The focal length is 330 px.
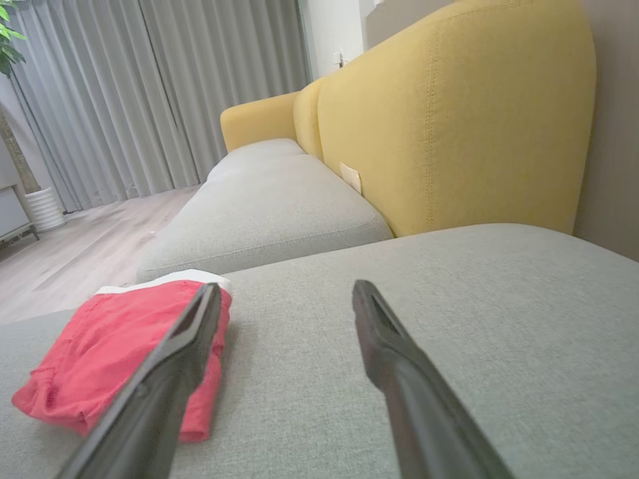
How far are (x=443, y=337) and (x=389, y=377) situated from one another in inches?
8.35

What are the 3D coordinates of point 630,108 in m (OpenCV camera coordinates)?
(0.469, -0.198, 0.540)

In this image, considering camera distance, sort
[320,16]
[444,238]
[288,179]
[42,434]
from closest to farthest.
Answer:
[42,434]
[444,238]
[288,179]
[320,16]

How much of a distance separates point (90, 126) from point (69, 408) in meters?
4.03

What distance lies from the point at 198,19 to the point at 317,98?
8.140ft

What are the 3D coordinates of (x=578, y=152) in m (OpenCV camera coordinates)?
(0.431, -0.145, 0.597)

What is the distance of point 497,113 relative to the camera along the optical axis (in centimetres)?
55.4

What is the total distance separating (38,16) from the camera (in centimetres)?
288.4

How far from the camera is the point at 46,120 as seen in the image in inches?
124.64

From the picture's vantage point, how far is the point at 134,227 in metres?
2.32

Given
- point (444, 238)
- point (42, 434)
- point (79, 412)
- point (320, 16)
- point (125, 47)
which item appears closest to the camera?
point (79, 412)

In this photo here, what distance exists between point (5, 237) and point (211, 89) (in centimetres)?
233.1

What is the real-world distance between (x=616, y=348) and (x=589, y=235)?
0.49 metres

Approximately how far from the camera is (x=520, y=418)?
19.9 cm

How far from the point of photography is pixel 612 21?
0.54 meters

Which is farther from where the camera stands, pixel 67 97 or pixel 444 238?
pixel 67 97

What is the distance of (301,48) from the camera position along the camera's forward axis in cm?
347.0

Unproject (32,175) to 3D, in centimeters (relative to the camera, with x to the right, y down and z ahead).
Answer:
(-275.7, -63.5, 287.2)

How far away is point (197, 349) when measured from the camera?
7.9cm

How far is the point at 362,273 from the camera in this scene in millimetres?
387

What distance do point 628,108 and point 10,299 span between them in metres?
2.27

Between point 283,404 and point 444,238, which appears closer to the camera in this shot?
point 283,404

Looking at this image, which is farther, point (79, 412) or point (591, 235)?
point (591, 235)
